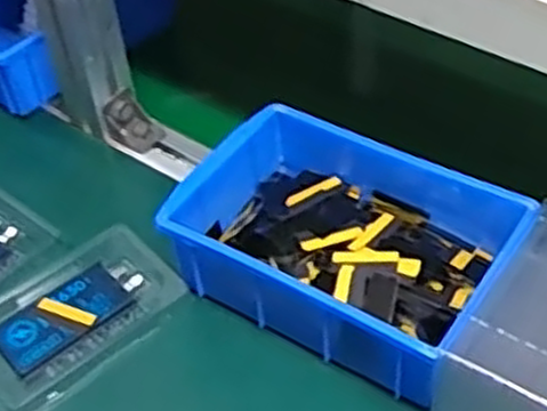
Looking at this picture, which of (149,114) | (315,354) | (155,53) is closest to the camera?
(315,354)

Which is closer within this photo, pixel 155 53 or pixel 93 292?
pixel 93 292

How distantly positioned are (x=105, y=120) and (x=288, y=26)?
30.3 cm

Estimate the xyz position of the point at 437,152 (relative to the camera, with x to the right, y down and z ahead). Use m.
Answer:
(0.184, -0.059, 0.981)

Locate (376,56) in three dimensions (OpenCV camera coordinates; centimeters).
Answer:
(10.9, -15.7, 92.9)

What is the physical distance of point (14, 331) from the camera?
0.537 m

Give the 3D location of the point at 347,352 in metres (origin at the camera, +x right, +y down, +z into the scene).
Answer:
(0.042, 0.084, 0.495)

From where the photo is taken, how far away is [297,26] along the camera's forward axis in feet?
2.953

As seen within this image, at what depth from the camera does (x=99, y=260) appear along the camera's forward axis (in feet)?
1.873

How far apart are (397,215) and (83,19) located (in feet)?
0.832

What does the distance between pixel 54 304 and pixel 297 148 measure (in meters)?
0.194

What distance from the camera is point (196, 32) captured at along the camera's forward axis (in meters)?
0.873

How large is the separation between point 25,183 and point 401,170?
285 mm

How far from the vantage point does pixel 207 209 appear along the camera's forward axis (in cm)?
56.3

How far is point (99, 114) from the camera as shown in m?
0.654

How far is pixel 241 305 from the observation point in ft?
1.733

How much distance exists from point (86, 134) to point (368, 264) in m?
0.266

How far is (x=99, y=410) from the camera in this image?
1.661ft

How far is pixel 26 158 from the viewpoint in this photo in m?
0.678

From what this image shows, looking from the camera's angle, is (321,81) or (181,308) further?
(321,81)

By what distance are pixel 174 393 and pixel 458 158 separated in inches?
22.11

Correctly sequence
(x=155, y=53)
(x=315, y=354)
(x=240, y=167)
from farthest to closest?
(x=155, y=53) > (x=240, y=167) > (x=315, y=354)
